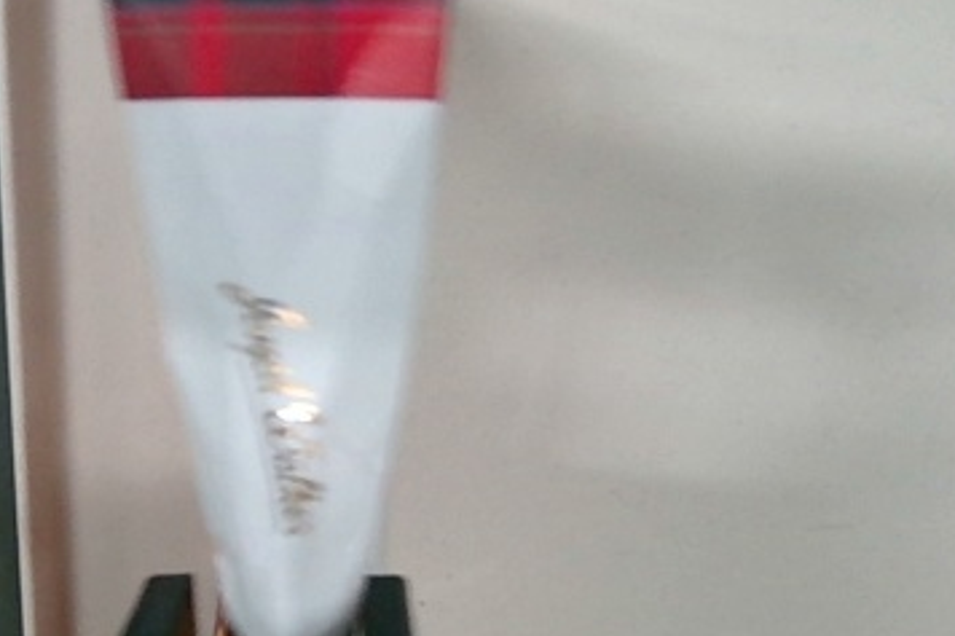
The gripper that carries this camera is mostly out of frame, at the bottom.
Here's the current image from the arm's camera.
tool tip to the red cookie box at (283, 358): 55 mm
